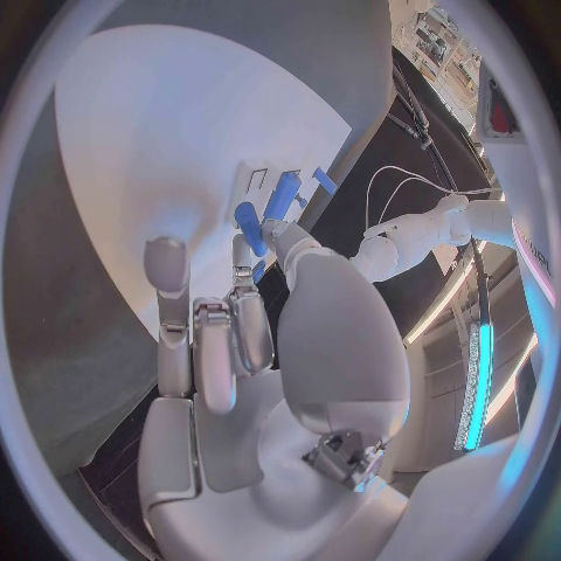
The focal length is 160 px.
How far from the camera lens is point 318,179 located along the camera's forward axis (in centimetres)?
22.8

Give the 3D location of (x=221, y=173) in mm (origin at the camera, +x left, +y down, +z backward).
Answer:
(38, -60, -98)

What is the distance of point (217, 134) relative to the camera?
0.074 m

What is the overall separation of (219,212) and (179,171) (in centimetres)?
5.7

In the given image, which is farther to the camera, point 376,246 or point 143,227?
point 376,246

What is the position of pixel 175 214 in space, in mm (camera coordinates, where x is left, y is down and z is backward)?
(65, -34, -88)

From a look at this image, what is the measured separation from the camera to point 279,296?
3.692 ft

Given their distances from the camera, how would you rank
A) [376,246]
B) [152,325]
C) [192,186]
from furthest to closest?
[376,246]
[152,325]
[192,186]

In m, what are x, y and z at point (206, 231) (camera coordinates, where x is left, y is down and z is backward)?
(0.061, -0.034, -0.130)

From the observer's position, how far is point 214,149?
3.11 inches

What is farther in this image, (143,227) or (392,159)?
(392,159)

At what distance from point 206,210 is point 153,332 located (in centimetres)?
13.8

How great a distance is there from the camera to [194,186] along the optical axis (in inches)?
3.42

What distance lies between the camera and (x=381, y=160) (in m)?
0.501

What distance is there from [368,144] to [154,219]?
760 mm

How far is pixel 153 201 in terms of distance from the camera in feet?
0.223

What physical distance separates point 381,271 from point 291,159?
0.277 metres

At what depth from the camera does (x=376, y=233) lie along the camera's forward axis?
12.27 inches

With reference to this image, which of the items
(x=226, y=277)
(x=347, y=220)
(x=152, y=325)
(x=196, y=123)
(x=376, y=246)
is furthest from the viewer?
(x=347, y=220)

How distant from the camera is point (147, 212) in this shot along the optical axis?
0.069m

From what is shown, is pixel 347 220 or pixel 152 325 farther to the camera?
pixel 347 220

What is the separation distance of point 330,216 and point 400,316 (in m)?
0.807

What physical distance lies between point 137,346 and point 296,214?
0.335 metres
